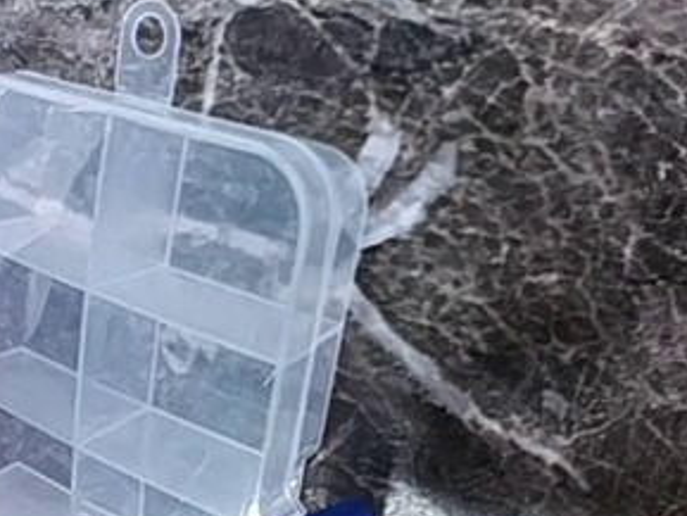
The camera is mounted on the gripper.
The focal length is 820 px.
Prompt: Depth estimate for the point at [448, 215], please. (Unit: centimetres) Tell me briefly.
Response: That's 11.0 centimetres.

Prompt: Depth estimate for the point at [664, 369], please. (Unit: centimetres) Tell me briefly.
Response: That's 10.1 centimetres.

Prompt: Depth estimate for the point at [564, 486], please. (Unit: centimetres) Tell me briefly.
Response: That's 10.9 centimetres.

